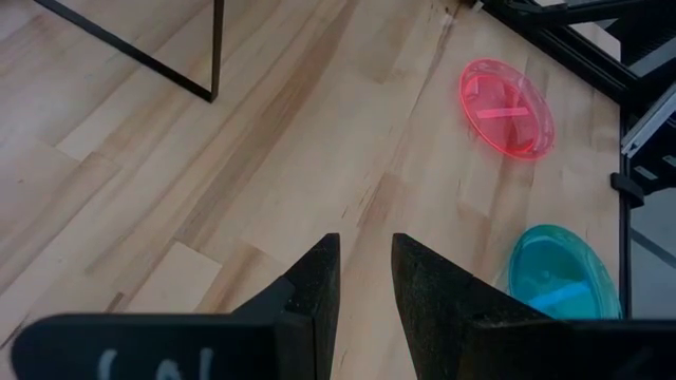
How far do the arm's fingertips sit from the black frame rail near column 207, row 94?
0.284 metres

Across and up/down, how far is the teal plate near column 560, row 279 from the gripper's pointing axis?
0.247 metres right, 0.174 metres down

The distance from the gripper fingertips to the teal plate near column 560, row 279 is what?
0.388 metres

